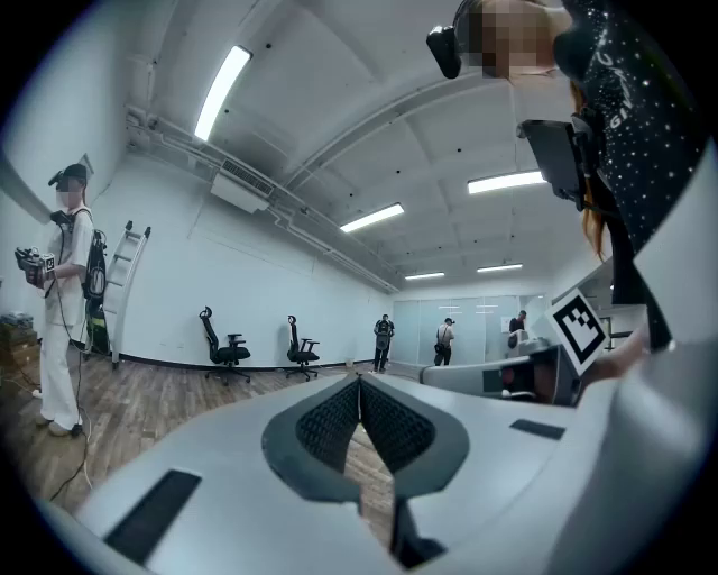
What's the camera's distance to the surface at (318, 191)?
126.8 inches
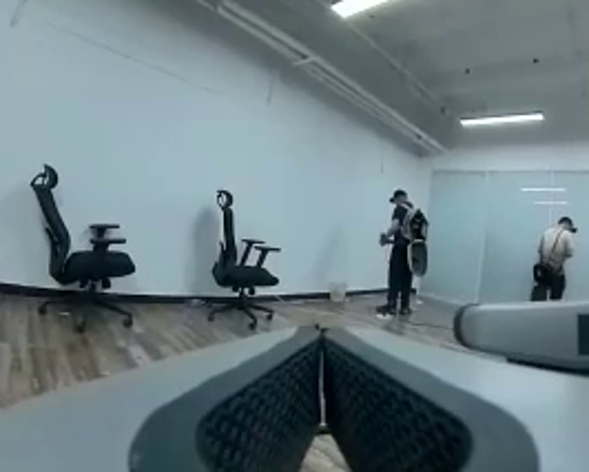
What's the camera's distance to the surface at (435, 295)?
234.1 inches
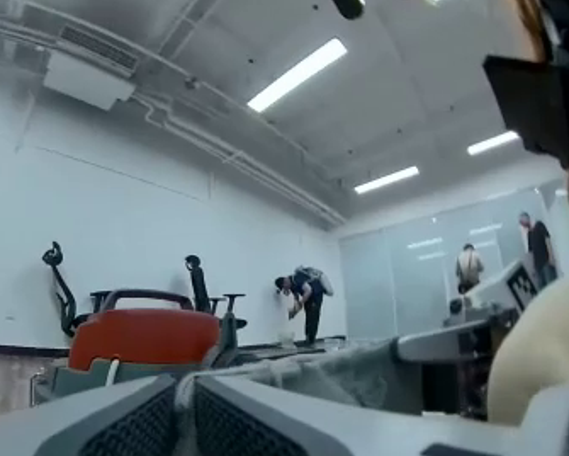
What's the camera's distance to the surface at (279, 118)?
176.6 inches
